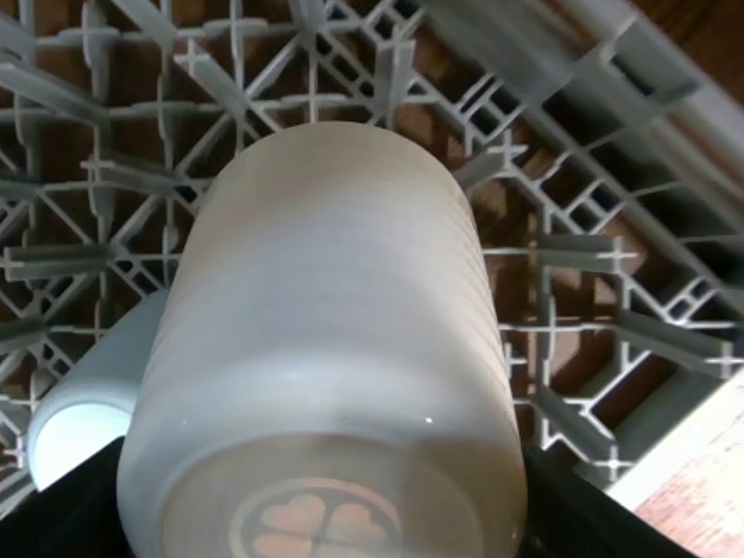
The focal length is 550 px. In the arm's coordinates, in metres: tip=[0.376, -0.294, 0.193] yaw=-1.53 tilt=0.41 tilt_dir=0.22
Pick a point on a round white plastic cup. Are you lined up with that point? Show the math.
Round white plastic cup: at (320, 457)
Where the gripper would land: (320, 468)
Gap right in the image ~ 0.001 m
Gap up in the image ~ 0.012 m
Image right, in the arm's axes = (cos(yaw), sin(yaw)) = (cos(-1.53), sin(-1.53)) = (0.041, -0.999)
Image up, in the arm's axes = (-sin(yaw), cos(yaw)) = (0.999, 0.041)
Move = gap right * image right + gap up * image up = 0.001 * (0.041, -0.999) + 0.012 * (0.999, 0.041) = (0.012, -0.001) m
Target = tip + move = (0.376, -0.294) + (0.012, -0.001) = (0.388, -0.295) m
Length of the move = sqrt(0.012**2 + (-0.001)**2) = 0.012 m
Lined up (within 0.02 m)? 0.012 < 0.02, so yes
